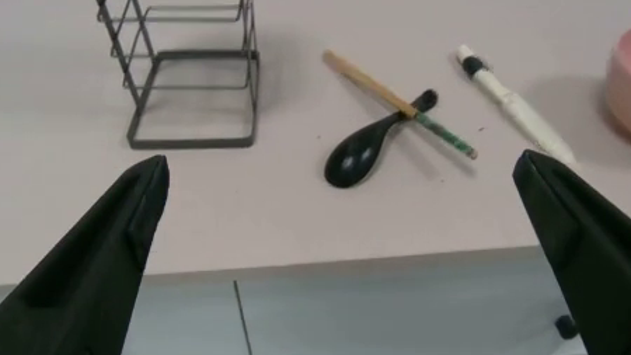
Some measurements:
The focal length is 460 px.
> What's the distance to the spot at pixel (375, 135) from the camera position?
395 mm
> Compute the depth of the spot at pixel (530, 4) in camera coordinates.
654 mm
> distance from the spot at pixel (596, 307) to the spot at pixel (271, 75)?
452 mm
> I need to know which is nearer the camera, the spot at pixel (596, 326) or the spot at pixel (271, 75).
the spot at pixel (596, 326)
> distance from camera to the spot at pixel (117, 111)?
459 mm
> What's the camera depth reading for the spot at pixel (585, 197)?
105 mm
